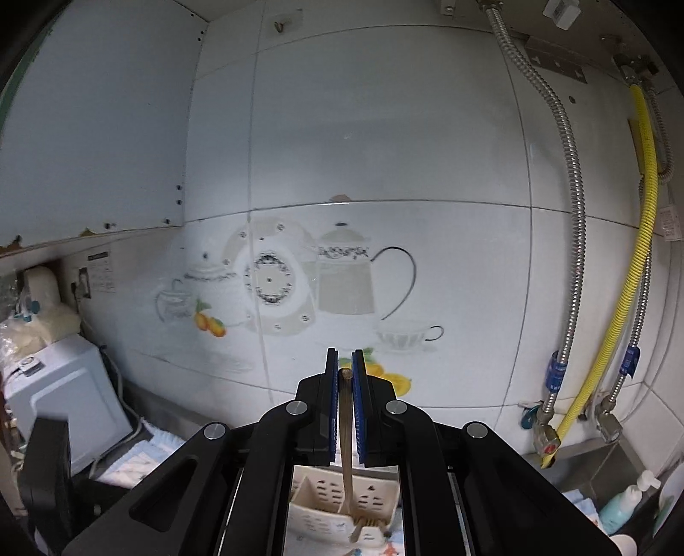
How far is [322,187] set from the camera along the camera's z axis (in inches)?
10.88

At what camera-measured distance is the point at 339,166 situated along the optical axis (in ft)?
0.874

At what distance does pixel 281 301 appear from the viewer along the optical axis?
321 millimetres

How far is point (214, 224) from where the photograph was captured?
32.1 cm

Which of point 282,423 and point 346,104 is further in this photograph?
point 346,104

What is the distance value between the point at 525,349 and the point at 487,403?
0.284 ft

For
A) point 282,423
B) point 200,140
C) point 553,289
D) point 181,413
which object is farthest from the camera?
point 181,413

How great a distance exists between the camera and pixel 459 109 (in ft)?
0.713

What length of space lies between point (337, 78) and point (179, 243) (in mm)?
322

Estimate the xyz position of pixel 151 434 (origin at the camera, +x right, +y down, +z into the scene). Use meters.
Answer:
(-0.478, 0.363, 0.462)

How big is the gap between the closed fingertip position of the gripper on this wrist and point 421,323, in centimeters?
17.9

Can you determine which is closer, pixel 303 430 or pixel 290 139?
pixel 303 430

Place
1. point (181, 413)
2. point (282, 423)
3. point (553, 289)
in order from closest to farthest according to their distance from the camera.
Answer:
1. point (282, 423)
2. point (553, 289)
3. point (181, 413)

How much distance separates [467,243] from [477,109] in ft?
0.518

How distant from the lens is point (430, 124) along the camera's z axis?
23.1 centimetres

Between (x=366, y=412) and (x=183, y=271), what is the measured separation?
15.00 inches

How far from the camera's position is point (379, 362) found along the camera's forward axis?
0.308 meters

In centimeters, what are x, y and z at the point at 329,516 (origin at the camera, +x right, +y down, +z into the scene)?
(-1.3, 26.6, 22.6)

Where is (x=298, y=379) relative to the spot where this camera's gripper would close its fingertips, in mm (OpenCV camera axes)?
(-59, 85, 214)

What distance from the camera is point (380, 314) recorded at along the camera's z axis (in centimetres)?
29.3

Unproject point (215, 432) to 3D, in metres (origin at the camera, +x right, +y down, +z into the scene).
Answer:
(-0.036, 0.040, 0.061)

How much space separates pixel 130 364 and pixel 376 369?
60.0 cm

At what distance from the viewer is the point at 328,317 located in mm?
310

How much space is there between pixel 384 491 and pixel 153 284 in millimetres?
491

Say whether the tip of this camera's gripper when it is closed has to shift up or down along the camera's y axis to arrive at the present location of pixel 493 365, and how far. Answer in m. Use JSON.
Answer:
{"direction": "down", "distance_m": 0.054}

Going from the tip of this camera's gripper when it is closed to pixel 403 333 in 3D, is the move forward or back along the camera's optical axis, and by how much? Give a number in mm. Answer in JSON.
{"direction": "forward", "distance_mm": 163}

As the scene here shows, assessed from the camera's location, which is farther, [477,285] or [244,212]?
[244,212]
